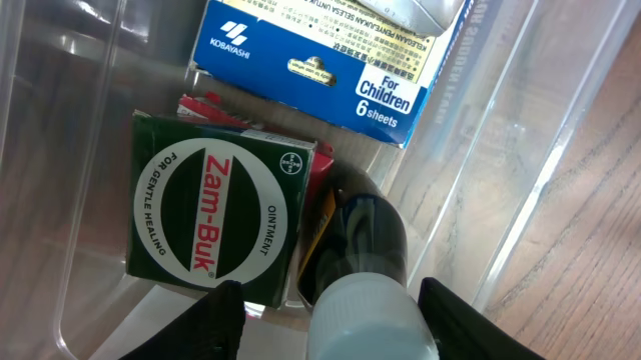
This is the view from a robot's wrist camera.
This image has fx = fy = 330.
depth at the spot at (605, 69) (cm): 17.6
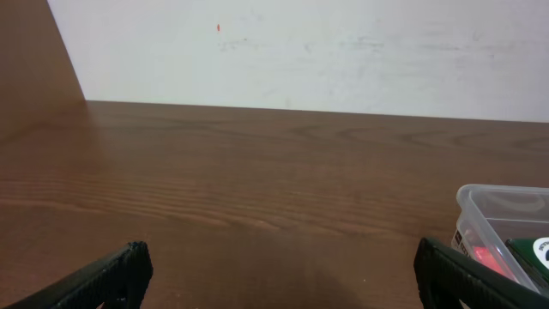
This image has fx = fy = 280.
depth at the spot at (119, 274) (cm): 7.8
